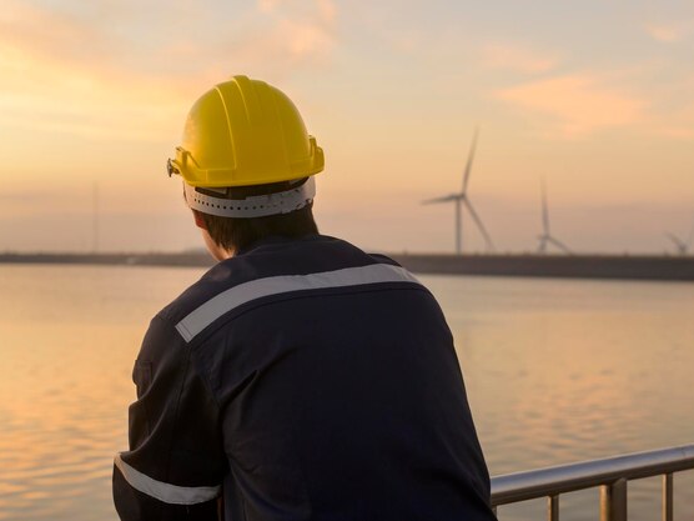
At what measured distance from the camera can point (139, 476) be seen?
71.0 inches

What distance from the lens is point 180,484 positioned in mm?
1793

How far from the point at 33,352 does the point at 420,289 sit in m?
38.4

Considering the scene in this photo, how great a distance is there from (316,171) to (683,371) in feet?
111

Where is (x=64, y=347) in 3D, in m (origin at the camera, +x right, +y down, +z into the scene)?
(-10.72, 3.31, 39.86)

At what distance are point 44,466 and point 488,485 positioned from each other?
708 inches

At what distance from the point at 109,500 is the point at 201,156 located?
14.8 meters

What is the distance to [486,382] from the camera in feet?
98.5

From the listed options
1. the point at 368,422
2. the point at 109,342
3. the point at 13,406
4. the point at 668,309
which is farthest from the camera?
the point at 668,309

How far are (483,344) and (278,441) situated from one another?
40.5 m

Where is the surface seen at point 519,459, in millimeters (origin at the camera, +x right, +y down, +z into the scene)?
(3180, 3650, 19203)

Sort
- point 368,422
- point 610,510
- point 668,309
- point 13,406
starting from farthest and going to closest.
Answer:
1. point 668,309
2. point 13,406
3. point 610,510
4. point 368,422

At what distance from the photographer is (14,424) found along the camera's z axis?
77.3 feet

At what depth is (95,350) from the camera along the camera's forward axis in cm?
3862

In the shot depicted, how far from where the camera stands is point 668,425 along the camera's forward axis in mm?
24184

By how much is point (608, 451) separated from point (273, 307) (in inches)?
789

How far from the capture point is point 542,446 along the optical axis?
20.8 meters

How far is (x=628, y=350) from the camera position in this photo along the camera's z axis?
131 ft

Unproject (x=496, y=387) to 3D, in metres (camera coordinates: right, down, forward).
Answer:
(4.15, 3.54, 29.03)

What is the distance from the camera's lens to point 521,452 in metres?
20.1

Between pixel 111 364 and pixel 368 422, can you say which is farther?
pixel 111 364

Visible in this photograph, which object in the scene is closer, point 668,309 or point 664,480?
point 664,480

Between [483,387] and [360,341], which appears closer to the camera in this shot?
[360,341]
